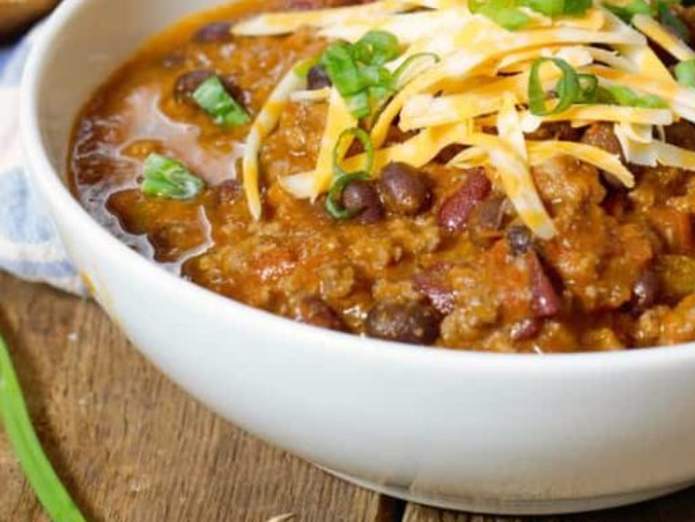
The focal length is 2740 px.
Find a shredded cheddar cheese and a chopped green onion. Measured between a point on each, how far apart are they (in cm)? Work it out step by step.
Shredded cheddar cheese: at (500, 84), depth ≈ 46.9 cm
Chopped green onion: at (348, 172), depth ≈ 46.6 cm
Offset across the image ≈ 3.0 cm
Depth offset = 46.9 − 46.6 = 0.3 cm
Straight-line distance = √(offset across the image² + depth offset²) = √(3.0² + 0.3²) = 3.0 cm
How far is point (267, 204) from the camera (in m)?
0.475
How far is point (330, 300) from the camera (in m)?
0.449
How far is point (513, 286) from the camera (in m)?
0.443
